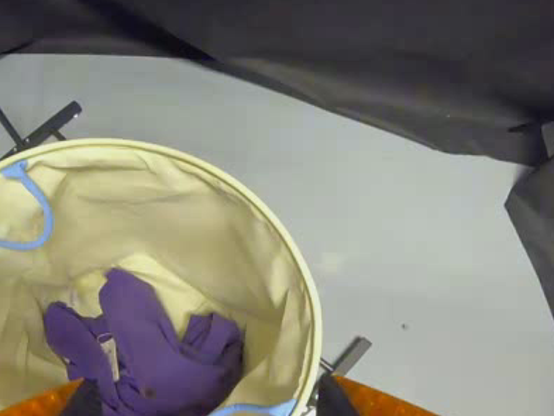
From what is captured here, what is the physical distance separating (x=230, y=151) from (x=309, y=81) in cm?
23.7

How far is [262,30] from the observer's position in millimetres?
790

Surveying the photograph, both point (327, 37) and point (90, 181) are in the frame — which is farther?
point (327, 37)

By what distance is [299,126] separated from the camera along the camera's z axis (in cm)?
97.2

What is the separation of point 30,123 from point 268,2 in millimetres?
605

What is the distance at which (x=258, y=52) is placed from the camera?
0.855 metres

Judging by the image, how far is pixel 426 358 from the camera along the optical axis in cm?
80.2

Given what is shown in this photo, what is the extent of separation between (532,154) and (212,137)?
0.812 m

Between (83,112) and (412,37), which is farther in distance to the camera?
(83,112)

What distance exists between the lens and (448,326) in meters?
0.836

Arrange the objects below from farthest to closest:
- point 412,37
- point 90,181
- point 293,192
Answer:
1. point 293,192
2. point 412,37
3. point 90,181

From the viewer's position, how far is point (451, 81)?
2.818 feet

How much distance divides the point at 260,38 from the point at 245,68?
3.65 inches

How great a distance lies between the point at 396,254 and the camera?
0.886 metres

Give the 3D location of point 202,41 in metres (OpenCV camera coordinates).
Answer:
(-0.141, -0.379, 0.843)

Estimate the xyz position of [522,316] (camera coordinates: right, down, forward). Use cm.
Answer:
(54.9, 26.8, 87.0)

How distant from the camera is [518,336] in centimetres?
84.9
